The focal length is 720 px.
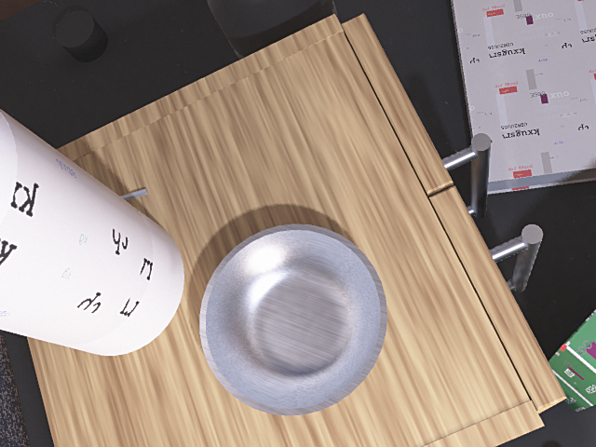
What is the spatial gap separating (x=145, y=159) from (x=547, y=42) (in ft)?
1.123

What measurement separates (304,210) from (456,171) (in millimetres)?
246

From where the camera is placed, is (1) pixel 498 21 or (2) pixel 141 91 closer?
(1) pixel 498 21

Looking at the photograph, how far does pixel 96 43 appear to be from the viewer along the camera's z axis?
68.1 centimetres

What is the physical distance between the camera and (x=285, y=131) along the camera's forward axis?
38.9 centimetres

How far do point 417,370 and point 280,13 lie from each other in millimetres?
226

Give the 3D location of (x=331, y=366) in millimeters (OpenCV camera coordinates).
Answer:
(16, 67, 341)

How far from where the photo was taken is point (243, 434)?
0.346 m

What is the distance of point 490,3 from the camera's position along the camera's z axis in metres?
0.589

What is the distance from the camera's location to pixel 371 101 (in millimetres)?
383

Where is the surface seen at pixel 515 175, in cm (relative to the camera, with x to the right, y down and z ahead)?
(16.3, -3.6, 54.2)

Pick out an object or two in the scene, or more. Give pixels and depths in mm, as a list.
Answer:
- bowl (293, 319): 353 mm

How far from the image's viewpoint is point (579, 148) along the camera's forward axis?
537 millimetres

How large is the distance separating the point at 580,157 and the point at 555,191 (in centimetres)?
3.6

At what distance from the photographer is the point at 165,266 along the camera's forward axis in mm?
353

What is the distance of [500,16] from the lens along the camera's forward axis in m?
0.583

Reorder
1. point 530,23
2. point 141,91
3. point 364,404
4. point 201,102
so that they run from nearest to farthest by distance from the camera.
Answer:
point 364,404
point 201,102
point 530,23
point 141,91
